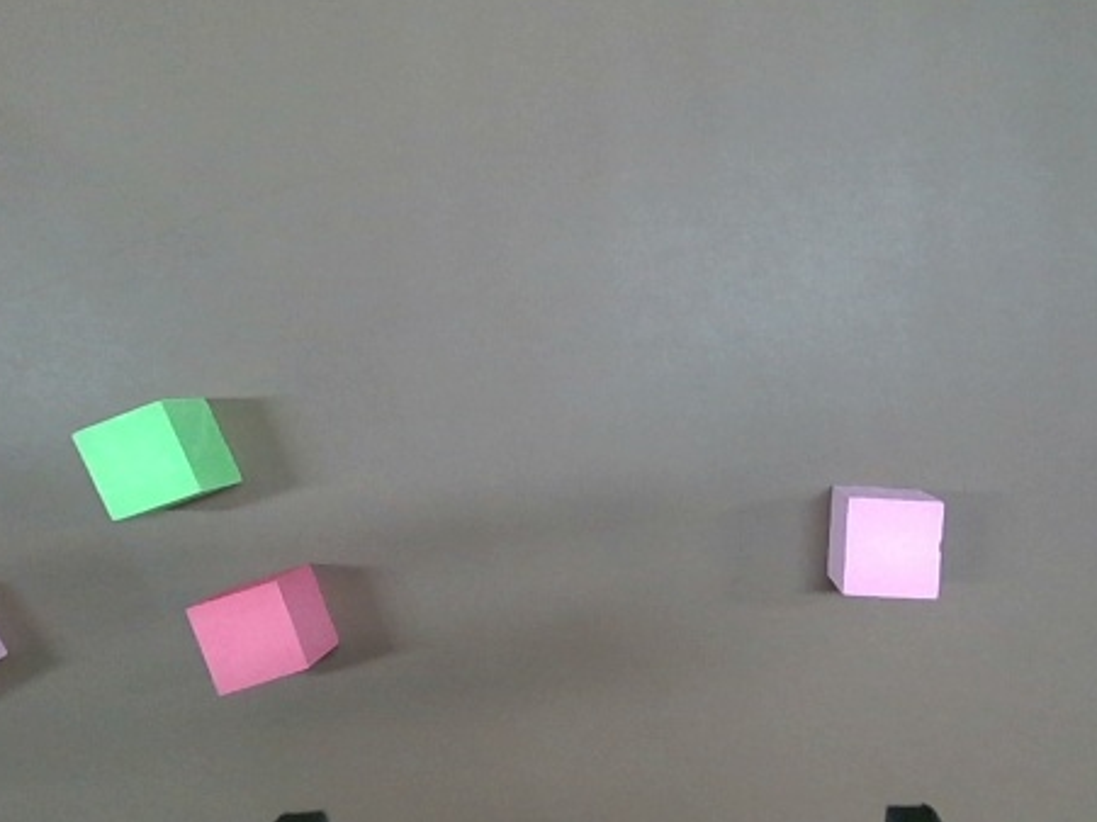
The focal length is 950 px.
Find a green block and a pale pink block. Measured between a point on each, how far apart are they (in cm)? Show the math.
Green block: pixel (159, 455), depth ~ 56.6 cm
Pale pink block: pixel (889, 533), depth ~ 57.4 cm
Gap across the image ~ 44.5 cm
Depth gap = 57.4 - 56.6 = 0.8 cm
Distance = sqrt(gap across the image**2 + depth gap**2) = sqrt(44.5**2 + 0.8**2) = 44.5 cm
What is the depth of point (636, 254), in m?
0.61
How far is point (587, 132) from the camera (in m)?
0.60
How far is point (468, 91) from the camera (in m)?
0.60
